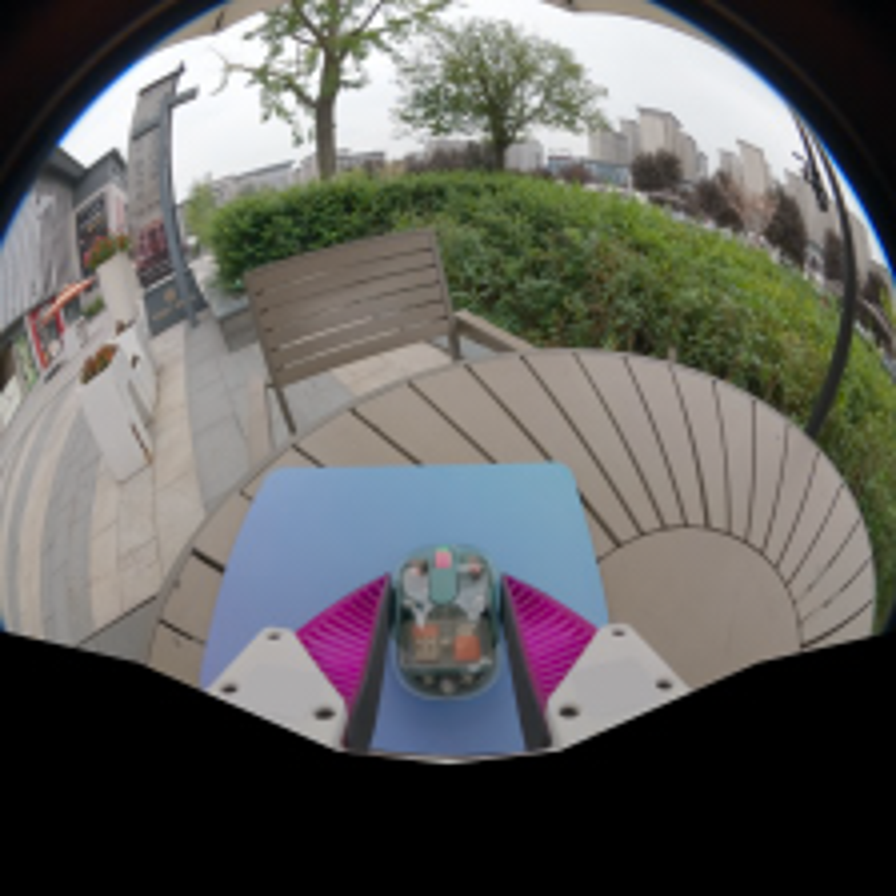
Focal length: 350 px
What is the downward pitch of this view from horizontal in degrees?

43 degrees

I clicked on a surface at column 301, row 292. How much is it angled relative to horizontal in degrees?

63 degrees

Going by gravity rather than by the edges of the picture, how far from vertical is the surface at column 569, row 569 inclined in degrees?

90 degrees

